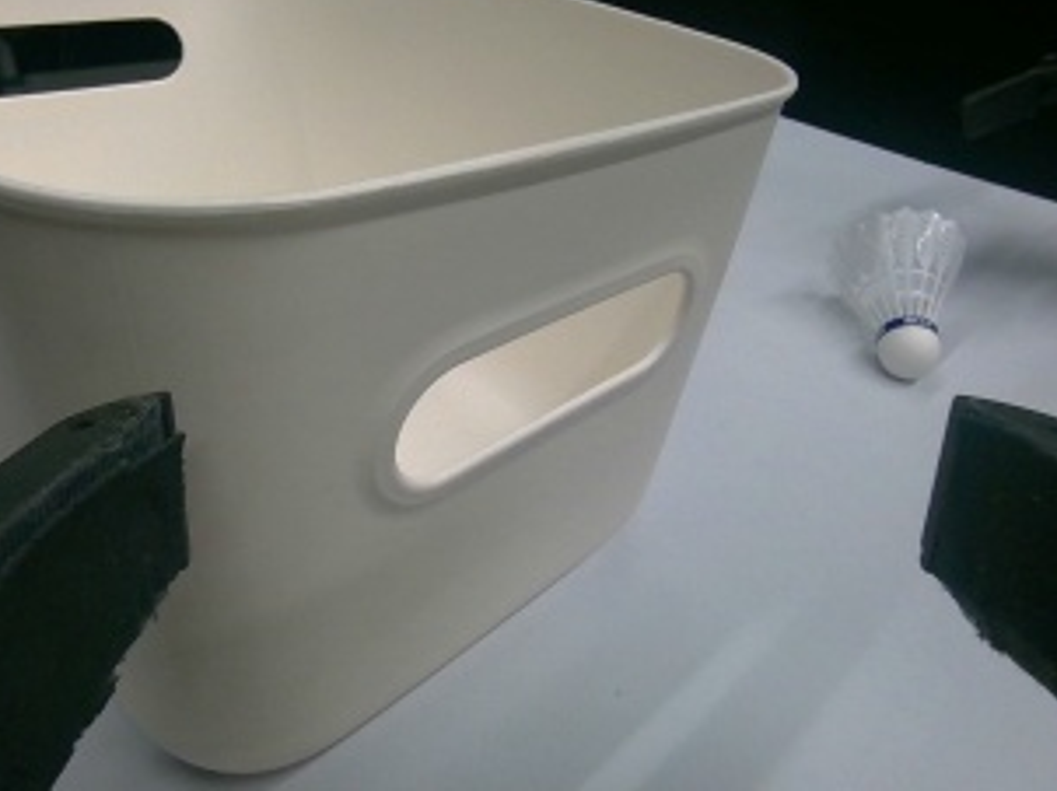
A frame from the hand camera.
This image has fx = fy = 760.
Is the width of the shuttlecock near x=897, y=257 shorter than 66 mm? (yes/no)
yes
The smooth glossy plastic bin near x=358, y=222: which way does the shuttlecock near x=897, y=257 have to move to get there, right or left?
left
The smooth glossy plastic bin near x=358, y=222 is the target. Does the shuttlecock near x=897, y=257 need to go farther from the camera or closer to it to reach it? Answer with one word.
closer
